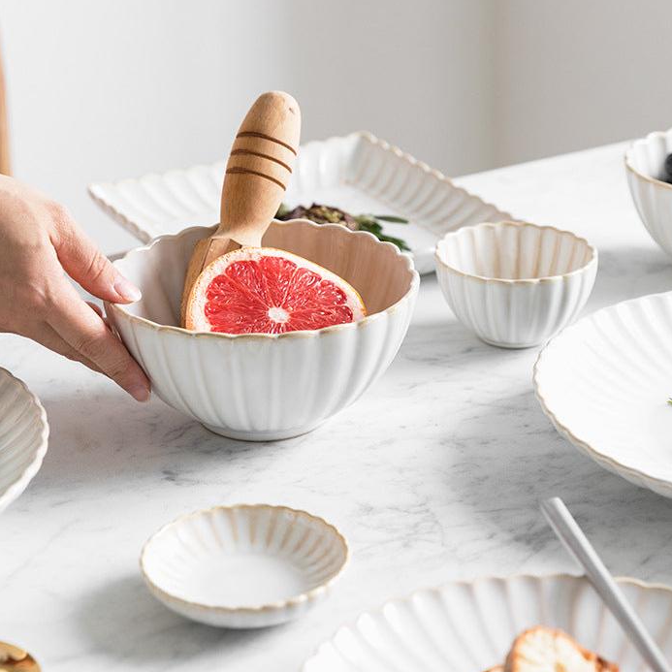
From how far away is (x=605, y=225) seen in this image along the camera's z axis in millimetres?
1244

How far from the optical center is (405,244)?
115 centimetres

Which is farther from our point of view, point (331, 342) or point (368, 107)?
point (368, 107)

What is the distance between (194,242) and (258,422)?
189 millimetres

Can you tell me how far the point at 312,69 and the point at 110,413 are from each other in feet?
6.35

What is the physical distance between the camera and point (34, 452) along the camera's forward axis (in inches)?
27.5

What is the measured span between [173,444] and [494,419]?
244 millimetres

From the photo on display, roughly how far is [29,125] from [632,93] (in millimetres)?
1333

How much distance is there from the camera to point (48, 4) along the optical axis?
93.2 inches

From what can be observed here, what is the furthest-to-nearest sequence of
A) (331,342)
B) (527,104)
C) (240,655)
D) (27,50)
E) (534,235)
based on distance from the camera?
(527,104), (27,50), (534,235), (331,342), (240,655)

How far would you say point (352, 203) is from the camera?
133cm

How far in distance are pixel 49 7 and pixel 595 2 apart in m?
1.20

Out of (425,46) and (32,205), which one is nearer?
(32,205)

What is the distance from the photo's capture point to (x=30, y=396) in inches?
29.9

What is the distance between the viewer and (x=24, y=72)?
2398 millimetres

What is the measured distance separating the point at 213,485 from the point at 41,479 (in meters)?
0.12

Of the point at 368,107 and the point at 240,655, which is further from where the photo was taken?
the point at 368,107

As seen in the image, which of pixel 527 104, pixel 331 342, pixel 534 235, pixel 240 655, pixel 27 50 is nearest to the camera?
pixel 240 655

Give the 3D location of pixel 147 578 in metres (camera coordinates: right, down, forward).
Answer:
(-0.11, 0.14, 0.63)

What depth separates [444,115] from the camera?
2908 millimetres

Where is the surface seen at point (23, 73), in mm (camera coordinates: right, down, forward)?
(-673, -567, 2398)

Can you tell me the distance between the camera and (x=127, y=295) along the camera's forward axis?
2.62 feet

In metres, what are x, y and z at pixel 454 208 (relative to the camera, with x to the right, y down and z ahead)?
(0.13, -0.14, 1.22)
